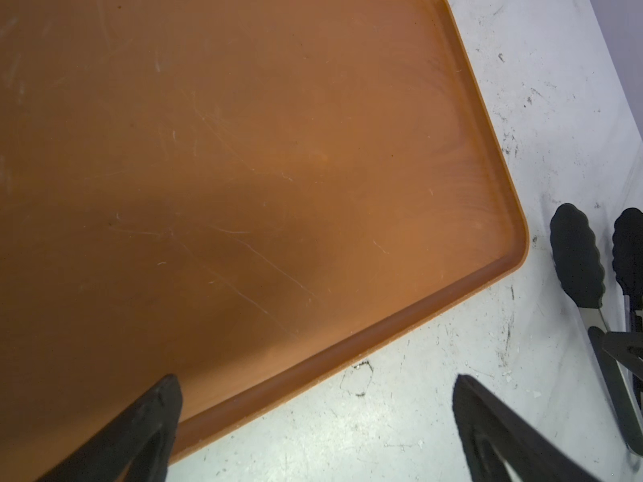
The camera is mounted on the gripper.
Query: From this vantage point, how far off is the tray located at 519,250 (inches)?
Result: 9.5 inches
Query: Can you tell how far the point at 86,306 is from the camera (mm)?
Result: 127 millimetres
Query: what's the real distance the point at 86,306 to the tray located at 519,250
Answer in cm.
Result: 30.9 centimetres
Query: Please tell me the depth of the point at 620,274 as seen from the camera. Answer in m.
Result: 0.303 metres
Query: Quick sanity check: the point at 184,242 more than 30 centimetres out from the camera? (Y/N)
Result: N
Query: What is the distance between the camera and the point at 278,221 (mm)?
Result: 168 millimetres
